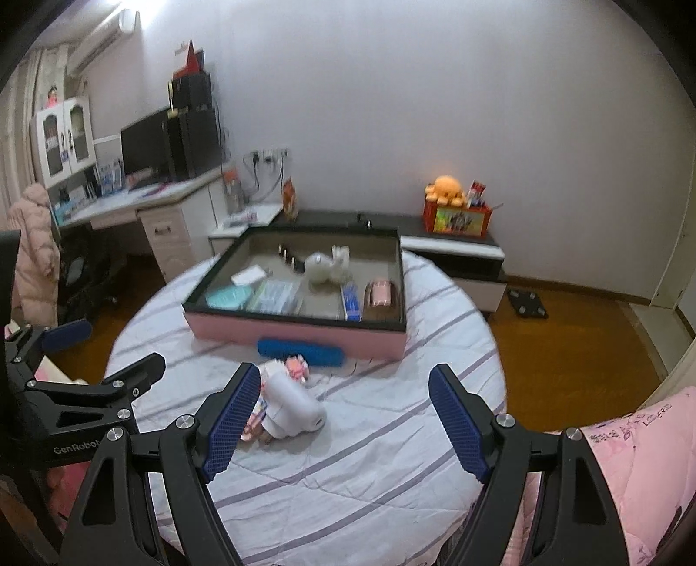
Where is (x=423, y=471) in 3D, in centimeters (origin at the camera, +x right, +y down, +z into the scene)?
(7.1, 15.4, 19.5)

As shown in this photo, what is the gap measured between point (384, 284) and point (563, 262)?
6.047ft

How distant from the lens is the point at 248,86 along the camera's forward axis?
103.6cm

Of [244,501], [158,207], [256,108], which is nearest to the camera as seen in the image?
[244,501]

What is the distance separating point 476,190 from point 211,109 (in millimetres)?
1490

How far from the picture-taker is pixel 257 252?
0.489 metres

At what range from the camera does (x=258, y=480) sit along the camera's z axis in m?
0.191

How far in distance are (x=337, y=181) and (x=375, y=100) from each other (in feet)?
1.615

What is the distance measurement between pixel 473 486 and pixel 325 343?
21.8cm

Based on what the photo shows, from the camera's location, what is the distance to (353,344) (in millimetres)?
293

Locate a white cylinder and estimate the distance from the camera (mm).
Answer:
(291, 404), 215 mm

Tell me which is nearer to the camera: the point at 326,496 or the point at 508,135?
the point at 326,496

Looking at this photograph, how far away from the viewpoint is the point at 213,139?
114.1 cm

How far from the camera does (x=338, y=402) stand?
0.260m

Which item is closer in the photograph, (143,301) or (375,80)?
(375,80)

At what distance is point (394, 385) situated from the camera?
27.3 centimetres

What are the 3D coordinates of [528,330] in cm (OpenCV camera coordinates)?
(104.4, 18.0, 123.8)

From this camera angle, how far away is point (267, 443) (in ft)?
0.730
